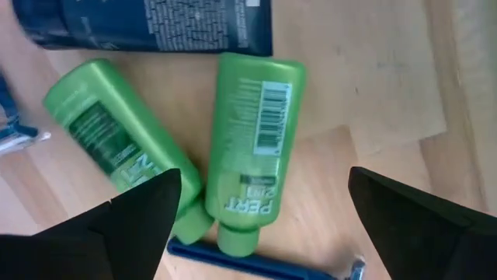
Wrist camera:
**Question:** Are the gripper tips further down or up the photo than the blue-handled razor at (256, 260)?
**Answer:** up

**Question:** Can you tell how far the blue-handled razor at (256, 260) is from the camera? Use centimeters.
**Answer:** 15.1 cm

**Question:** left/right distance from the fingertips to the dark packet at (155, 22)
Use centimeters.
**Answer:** 4.8 cm left

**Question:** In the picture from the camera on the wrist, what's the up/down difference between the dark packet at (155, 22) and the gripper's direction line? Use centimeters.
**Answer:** 6.4 cm up

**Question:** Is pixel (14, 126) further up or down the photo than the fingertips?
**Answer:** up

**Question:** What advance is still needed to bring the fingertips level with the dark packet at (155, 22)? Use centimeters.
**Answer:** 1.9 cm

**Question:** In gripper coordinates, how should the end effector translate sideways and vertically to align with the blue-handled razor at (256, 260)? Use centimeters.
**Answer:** 0.5 cm left / 6.6 cm down

